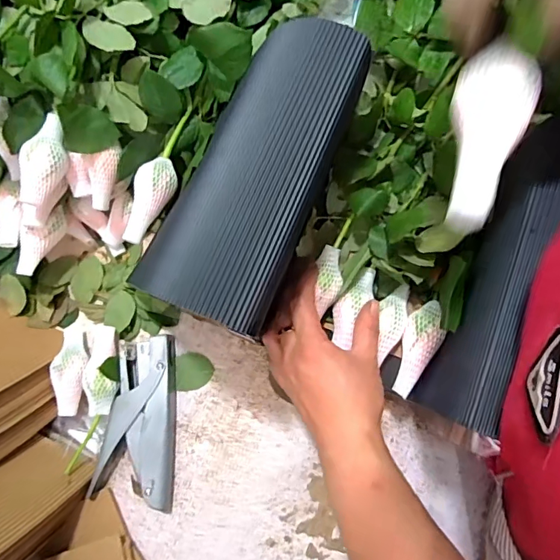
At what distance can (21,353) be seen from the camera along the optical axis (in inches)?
18.12

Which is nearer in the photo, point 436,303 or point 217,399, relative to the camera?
point 436,303

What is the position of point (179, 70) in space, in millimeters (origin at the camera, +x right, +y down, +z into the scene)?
(-91, -193, 418)

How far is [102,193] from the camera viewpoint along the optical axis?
0.43 m

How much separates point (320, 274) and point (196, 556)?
287mm

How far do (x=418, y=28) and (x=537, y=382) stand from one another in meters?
0.37

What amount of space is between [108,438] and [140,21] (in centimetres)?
38.2

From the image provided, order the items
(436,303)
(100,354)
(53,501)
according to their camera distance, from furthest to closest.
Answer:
1. (100,354)
2. (53,501)
3. (436,303)

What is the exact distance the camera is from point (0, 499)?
39.4 cm

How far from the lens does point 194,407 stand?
0.46 meters

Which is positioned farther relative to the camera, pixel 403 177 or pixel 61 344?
pixel 61 344

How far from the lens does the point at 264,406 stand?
45.6 centimetres

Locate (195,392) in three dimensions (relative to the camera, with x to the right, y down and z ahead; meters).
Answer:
(-0.082, 0.111, 0.468)

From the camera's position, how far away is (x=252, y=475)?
44.7 cm

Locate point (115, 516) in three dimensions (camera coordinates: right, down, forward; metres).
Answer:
(-0.150, 0.219, 0.448)

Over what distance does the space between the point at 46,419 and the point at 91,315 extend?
10.5 centimetres

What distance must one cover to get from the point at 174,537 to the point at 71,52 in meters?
0.44

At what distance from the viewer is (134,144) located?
1.424 feet

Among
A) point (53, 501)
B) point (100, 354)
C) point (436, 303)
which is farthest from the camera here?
point (100, 354)

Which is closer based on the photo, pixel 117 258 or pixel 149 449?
pixel 149 449

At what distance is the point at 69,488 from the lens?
432mm

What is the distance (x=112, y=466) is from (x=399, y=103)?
42.6 centimetres

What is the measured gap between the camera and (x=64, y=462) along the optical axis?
0.46 m
